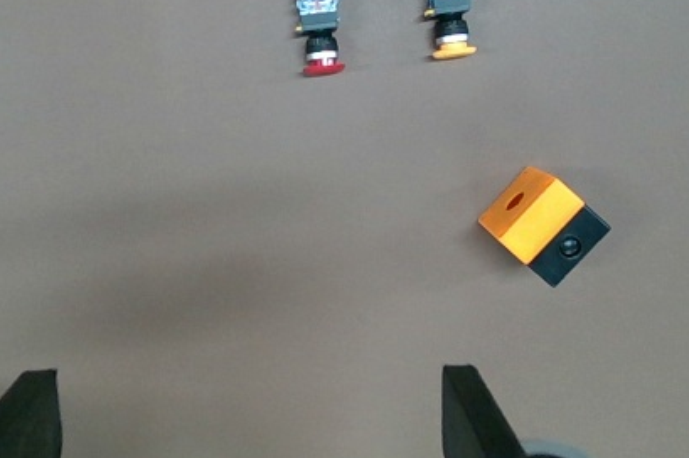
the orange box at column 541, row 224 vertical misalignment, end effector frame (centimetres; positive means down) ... 5.3
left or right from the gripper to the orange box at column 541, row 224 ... right
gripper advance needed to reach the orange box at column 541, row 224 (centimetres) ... 37.4
